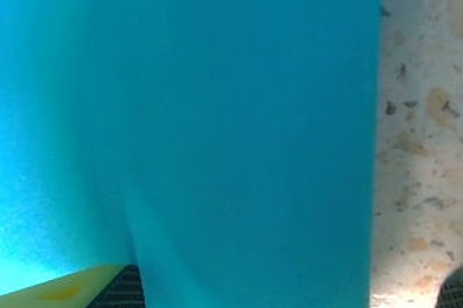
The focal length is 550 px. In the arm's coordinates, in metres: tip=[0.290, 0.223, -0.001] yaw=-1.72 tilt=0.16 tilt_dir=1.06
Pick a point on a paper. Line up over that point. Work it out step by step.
Paper: at (152, 26)
Where the gripper would land: (302, 291)
Offset right in the image ≈ -0.020 m
Offset up in the image ≈ 0.047 m
Image right, in the arm's axes = (cos(yaw), sin(yaw)) = (cos(-1.72), sin(-1.72)) = (-0.149, -0.989)
Image up, in the arm's axes = (-sin(yaw), cos(yaw)) = (0.989, -0.149)
Move = offset right · image right + offset up · image up = -0.020 · (-0.149, -0.989) + 0.047 · (0.989, -0.149) = (0.049, 0.013) m
New position = tip + move = (0.290, 0.223) + (0.049, 0.013) = (0.339, 0.236) m
Length of the move = √(0.049² + 0.013²) = 0.051 m
Already lined up (within 0.02 m)? 0.051 ≥ 0.02, so no
